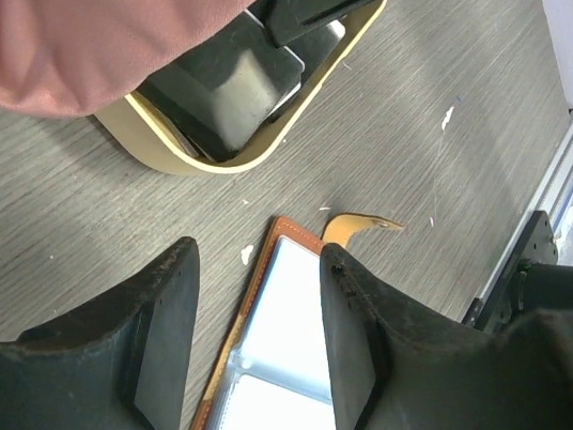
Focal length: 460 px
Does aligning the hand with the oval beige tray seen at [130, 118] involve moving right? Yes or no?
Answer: No.
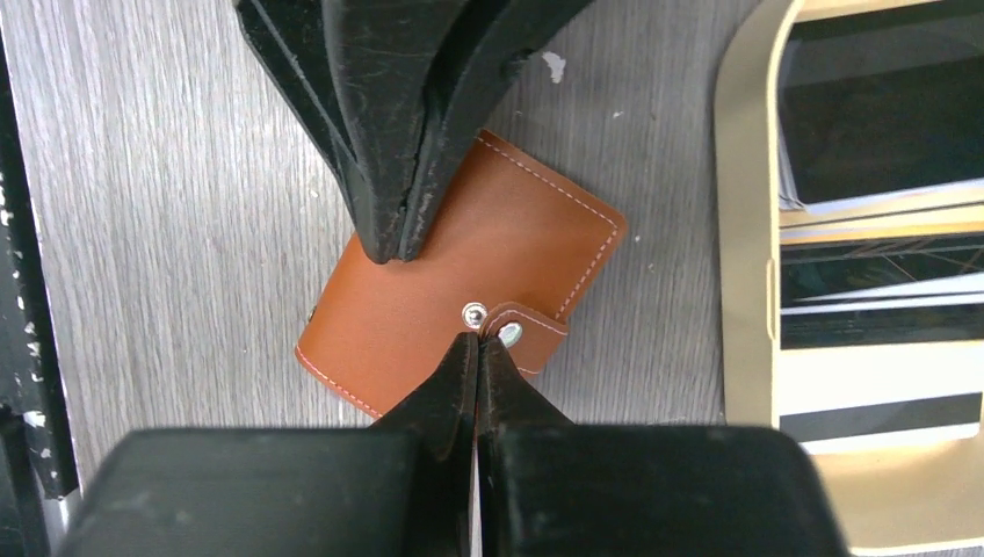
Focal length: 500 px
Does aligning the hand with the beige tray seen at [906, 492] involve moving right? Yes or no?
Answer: Yes.
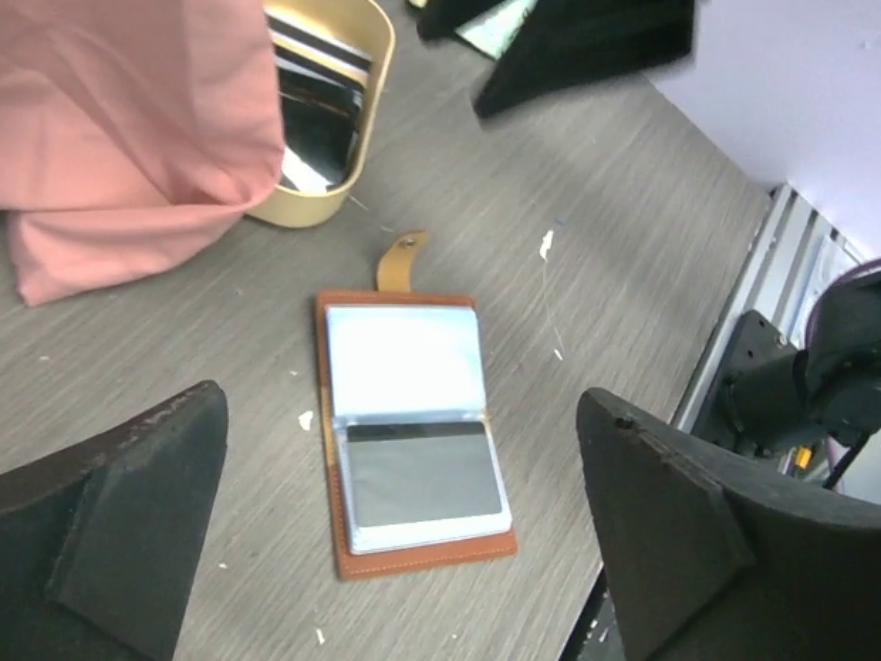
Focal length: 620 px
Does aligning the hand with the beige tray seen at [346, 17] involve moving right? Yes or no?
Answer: No.
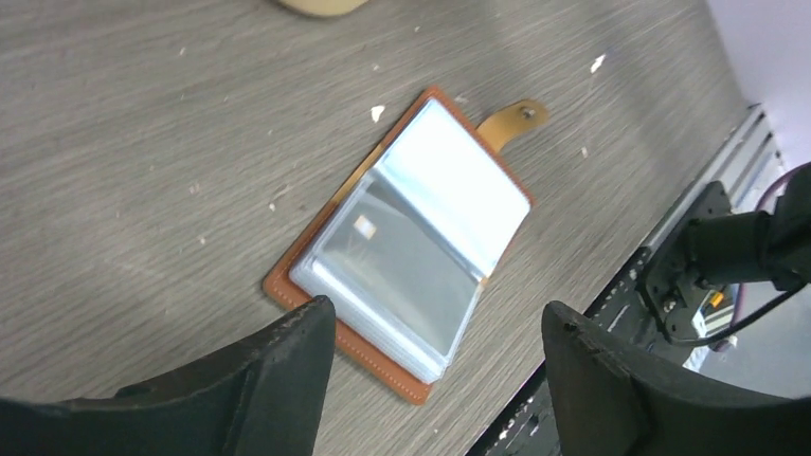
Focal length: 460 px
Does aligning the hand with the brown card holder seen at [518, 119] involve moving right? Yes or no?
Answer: Yes.
